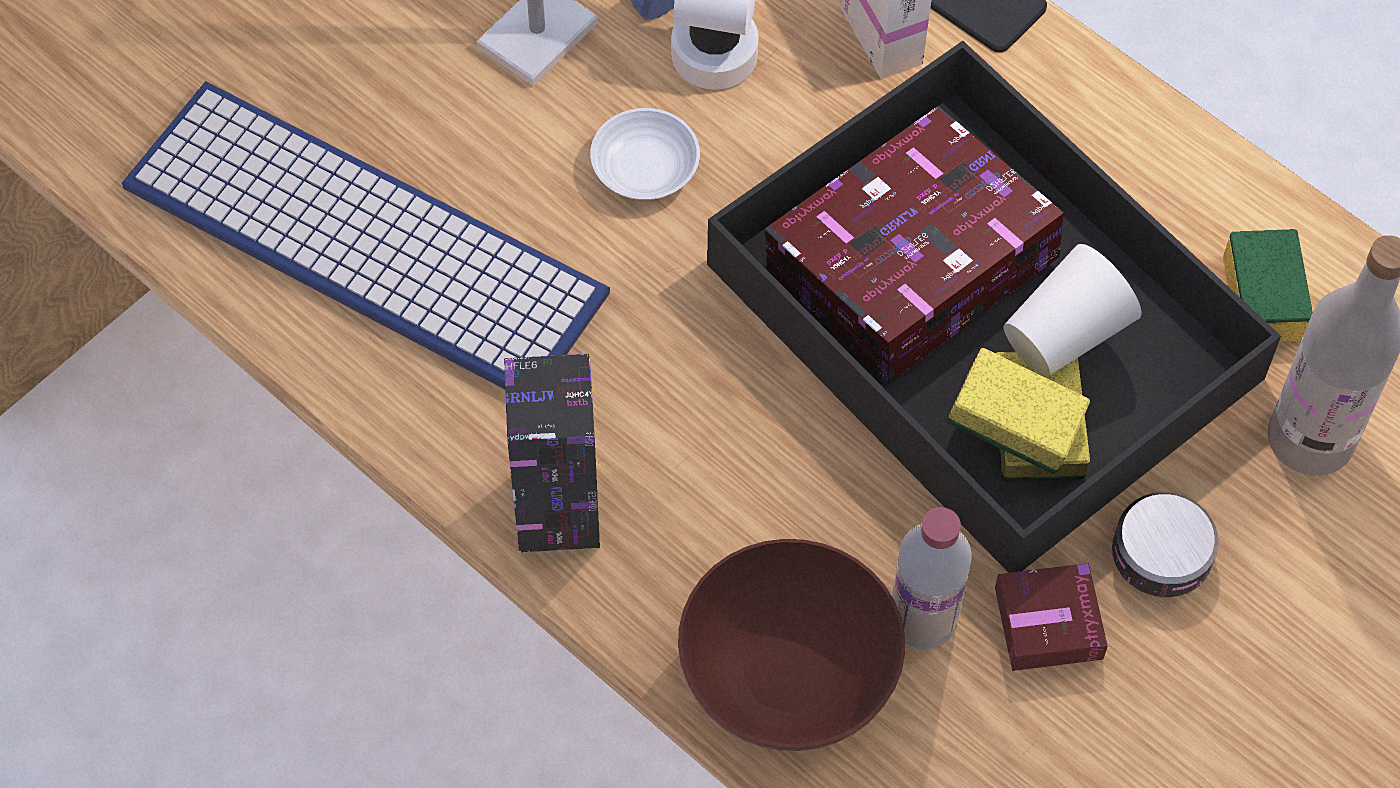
Where along the depth axis is the box located at (552,452), counting from the camera?
Roughly 2.20m.
I'd like the distance from the camera to the surface at (587,285).
Roughly 2.46m.
What's the range from the camera to the sponge located at (1018,411)?
Roughly 2.33m.
Distance from camera: which is greater, the surface at (902,62) or the bottle located at (1340,368)?
The surface at (902,62).
Distance of the surface at (987,372) from the lens?
Roughly 2.35m.
What is the true 3D distance from the bottle located at (1340,368) to the sponge located at (1018,411)?
Roughly 0.27m.
Need depth of the surface at (611,119) from the camera.
Roughly 2.54m.
